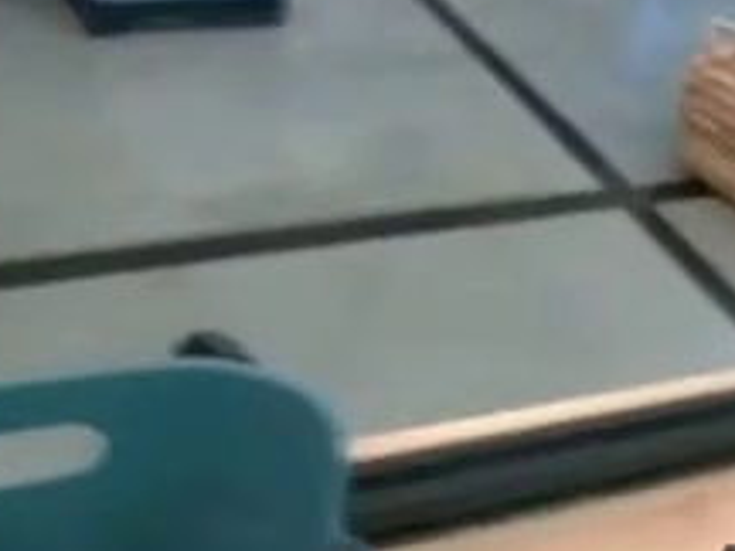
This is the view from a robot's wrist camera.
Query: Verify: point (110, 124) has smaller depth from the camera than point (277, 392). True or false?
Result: false
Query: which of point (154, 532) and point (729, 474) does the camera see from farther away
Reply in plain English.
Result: Point (729, 474).
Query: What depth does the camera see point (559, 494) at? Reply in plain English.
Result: Estimated at 33.6 centimetres.
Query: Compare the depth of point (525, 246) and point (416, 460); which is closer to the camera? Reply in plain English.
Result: Point (416, 460) sits closer.
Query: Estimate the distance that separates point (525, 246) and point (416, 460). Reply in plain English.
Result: I'd say 170.3 centimetres.
